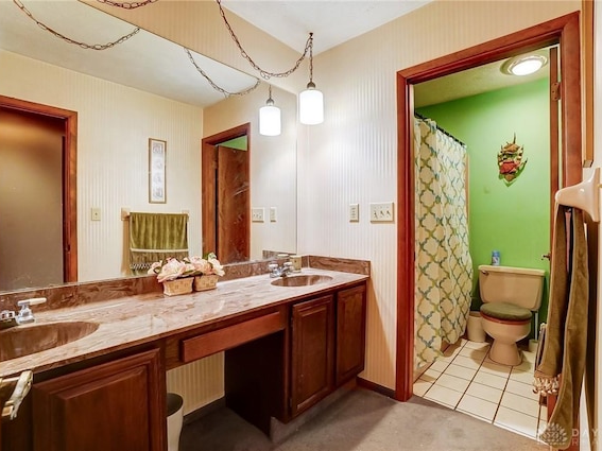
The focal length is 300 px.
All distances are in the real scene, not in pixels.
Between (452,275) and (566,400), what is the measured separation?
1.95m

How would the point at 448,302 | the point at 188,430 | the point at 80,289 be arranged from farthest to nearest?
the point at 448,302 > the point at 188,430 > the point at 80,289

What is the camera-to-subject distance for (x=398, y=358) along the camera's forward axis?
1926mm

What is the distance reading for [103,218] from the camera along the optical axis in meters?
1.50

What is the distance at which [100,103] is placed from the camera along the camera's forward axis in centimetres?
148

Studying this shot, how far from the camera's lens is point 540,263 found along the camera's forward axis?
262 cm

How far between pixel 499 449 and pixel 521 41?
2073mm

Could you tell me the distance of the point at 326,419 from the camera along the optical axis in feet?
5.78

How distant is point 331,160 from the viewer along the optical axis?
2.24 meters

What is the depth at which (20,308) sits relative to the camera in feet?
3.94

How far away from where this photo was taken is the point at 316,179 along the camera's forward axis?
2348 mm

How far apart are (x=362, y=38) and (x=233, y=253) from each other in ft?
5.64

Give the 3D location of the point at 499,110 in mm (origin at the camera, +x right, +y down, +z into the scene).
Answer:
(1905, -1097, 2812)

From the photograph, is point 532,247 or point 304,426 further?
point 532,247

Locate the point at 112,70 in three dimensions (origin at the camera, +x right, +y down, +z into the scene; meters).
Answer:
(-0.91, -0.75, 1.51)

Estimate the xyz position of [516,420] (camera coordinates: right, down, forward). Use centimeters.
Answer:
(126, 114, 171)

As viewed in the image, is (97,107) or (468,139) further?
(468,139)

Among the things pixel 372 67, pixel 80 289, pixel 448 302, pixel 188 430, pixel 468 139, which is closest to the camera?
pixel 80 289

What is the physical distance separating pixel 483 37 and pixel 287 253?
179 cm

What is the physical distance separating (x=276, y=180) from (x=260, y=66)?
78 cm

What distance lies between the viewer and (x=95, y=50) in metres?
1.45

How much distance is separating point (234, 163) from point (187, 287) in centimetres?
89

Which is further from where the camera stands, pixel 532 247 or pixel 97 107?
pixel 532 247
